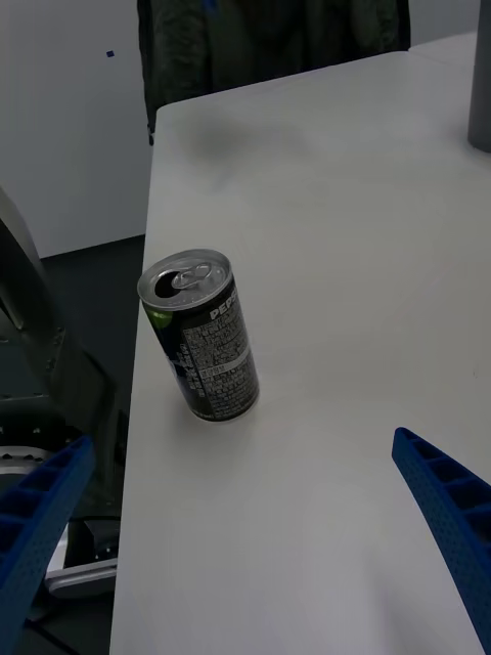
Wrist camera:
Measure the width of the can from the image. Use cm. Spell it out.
five centimetres
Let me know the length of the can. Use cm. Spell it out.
eleven centimetres
